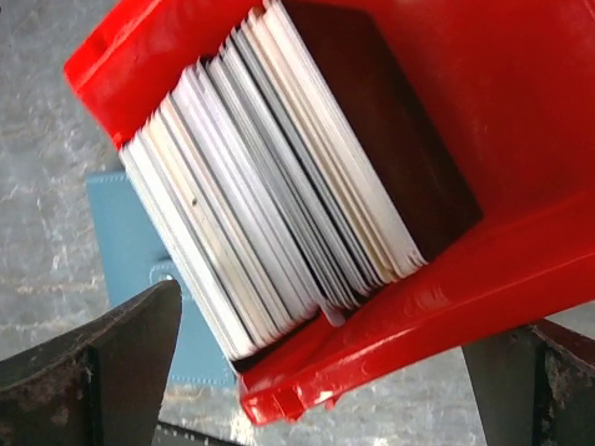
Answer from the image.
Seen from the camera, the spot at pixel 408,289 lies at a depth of 13.6cm.
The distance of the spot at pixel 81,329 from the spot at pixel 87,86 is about 7.4cm.
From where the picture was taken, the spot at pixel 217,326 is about 16.9cm away.
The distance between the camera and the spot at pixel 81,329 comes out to 11.0cm.
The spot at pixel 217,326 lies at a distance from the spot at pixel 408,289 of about 7.0cm.
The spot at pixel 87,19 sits 24.7cm from the camera.
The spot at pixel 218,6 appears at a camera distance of 14.0cm.
